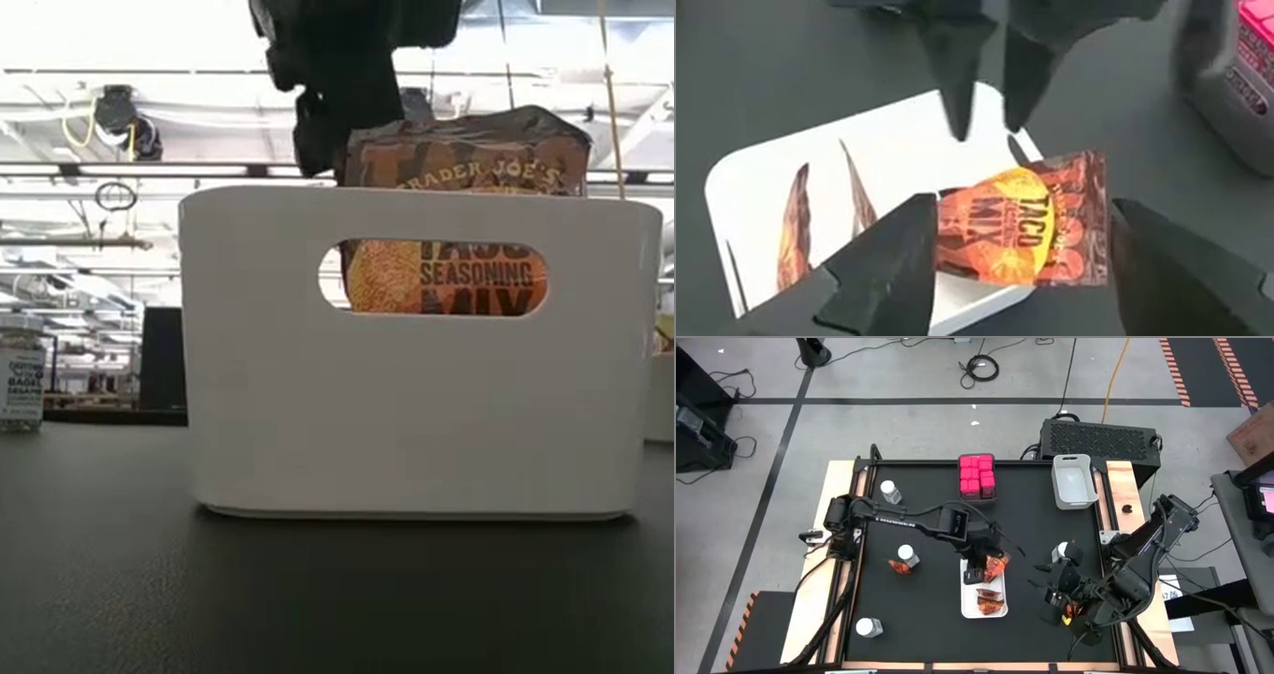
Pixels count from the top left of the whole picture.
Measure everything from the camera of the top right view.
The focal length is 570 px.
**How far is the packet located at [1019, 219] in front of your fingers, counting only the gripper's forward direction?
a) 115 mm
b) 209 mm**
b)

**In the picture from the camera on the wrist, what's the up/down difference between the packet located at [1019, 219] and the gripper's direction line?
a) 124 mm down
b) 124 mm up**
a)

